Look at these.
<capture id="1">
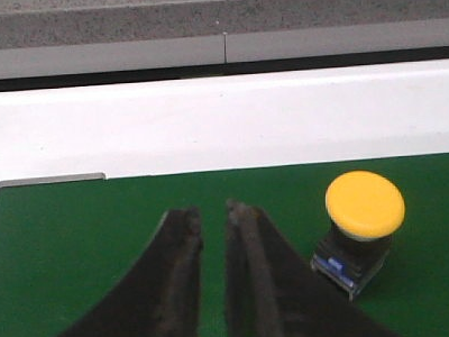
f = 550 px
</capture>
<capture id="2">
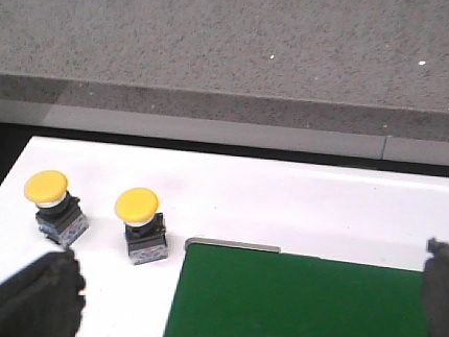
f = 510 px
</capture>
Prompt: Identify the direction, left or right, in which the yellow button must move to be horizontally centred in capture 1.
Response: Left

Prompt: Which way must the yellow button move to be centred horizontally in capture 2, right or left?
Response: Right

